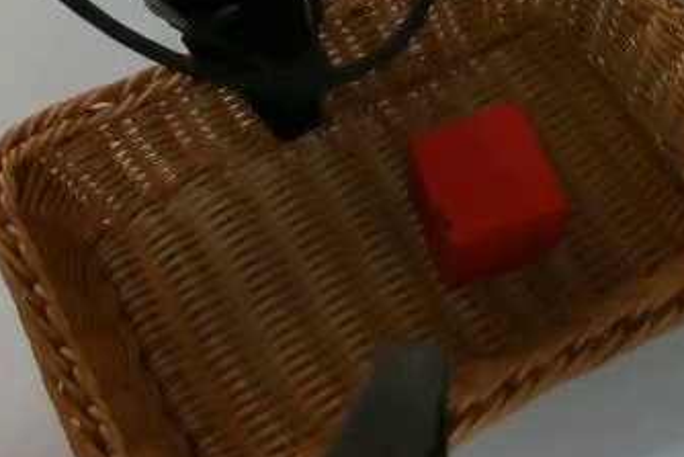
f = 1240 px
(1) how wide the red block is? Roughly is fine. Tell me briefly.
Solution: Around 54 millimetres, I'd say.
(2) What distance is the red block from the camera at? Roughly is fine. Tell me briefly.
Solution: 479 millimetres.
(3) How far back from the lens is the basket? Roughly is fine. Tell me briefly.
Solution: Around 511 millimetres.
